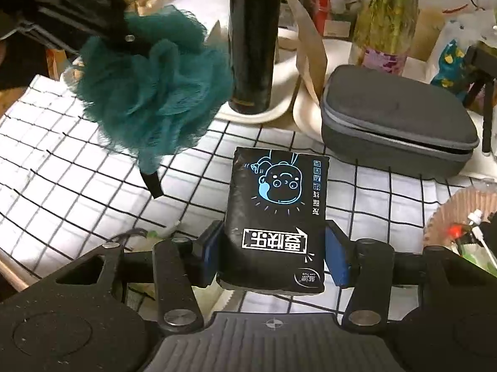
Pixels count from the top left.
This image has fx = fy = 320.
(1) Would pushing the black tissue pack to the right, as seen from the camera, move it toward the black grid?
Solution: No.
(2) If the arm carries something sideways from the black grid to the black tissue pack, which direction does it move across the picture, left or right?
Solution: Right.
